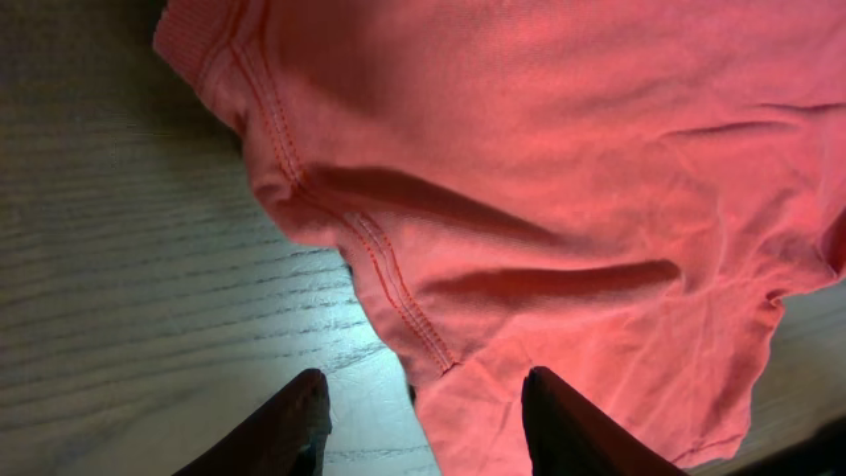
<question>The coral-red garment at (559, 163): how far in front of the fingers, along the direction the hand points?
A) 10.0 centimeters
B) 19.6 centimeters</question>
<answer>A</answer>
<question>How far sideways must you move the gripper to be aligned with the coral-red garment?
A) right 5.5 centimeters
B) left 5.5 centimeters</question>
<answer>A</answer>
<question>Would the jaws have to travel up or down in the wrist-cam image to be aimed directly at the coral-red garment?
A) down
B) up</question>
<answer>B</answer>
